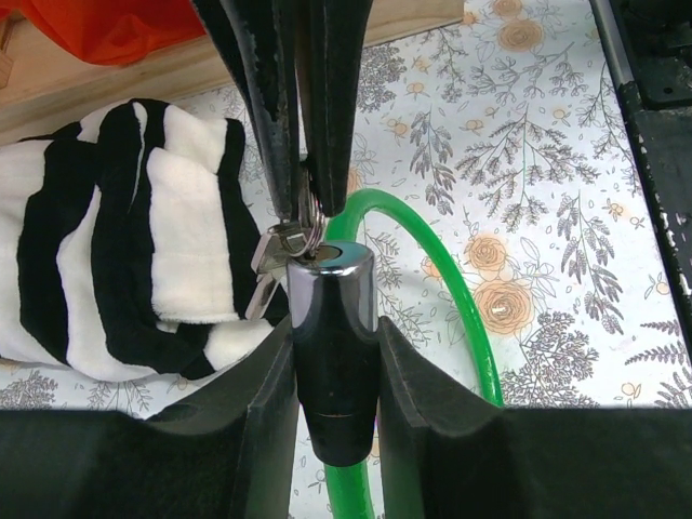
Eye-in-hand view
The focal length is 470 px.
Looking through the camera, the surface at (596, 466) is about 3.1 centimetres away.
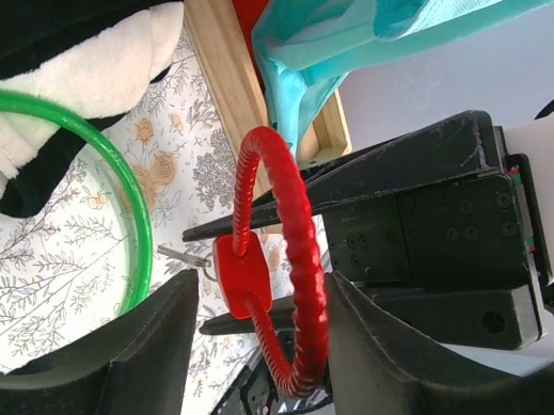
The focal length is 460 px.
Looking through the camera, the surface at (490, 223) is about 16.9 centimetres away.
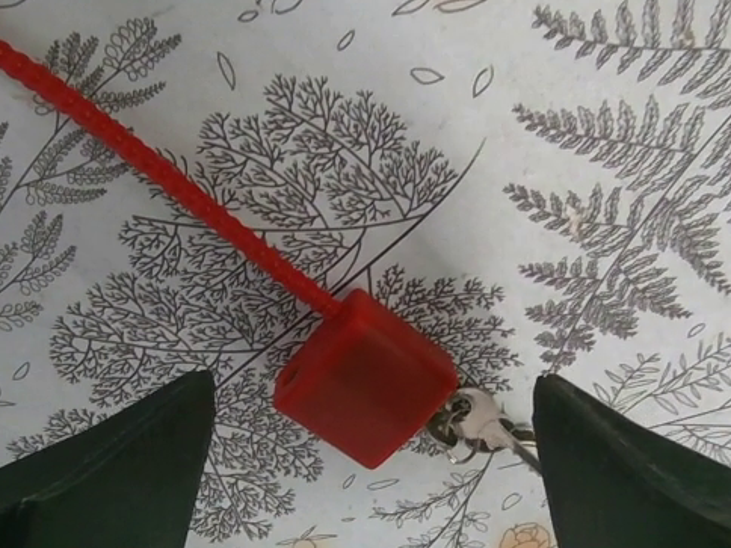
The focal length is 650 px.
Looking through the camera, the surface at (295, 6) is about 13.3 centimetres away.
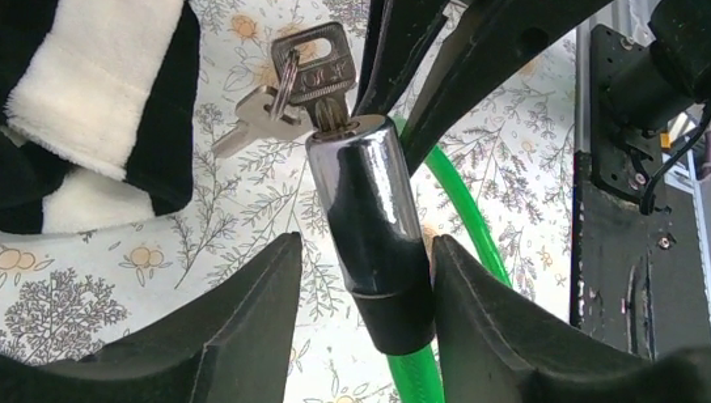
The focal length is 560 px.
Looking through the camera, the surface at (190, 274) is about 30.8 centimetres away.
